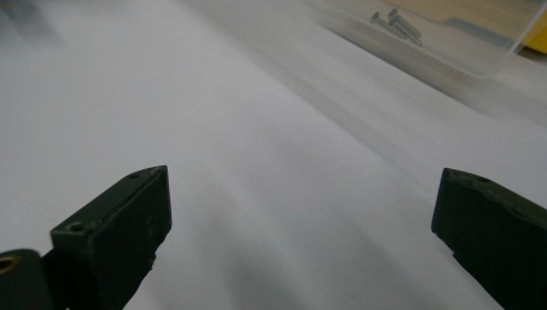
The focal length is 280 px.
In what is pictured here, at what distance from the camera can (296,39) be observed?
0.204 metres

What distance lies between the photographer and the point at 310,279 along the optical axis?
0.373 ft

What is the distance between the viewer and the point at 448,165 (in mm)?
142

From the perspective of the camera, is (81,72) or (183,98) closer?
(183,98)

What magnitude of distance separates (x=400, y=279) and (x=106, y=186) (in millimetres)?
144

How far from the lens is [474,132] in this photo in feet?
0.500

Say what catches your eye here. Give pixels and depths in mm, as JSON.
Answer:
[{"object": "drawer", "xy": [452, 49], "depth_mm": 192}]

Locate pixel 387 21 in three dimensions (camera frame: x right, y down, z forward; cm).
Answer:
(8.7, -10.1, 21.2)

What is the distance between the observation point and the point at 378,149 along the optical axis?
14.8 centimetres

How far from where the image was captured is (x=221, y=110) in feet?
0.551

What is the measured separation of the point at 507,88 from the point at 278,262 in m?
0.174

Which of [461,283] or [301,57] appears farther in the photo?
[301,57]

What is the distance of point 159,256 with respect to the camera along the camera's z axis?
12.1 cm

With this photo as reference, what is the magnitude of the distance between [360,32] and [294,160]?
122 mm

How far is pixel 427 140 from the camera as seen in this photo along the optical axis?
0.150 m

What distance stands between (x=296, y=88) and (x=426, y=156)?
0.083m

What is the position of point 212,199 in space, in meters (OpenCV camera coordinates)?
(-0.029, 0.022, 0.135)
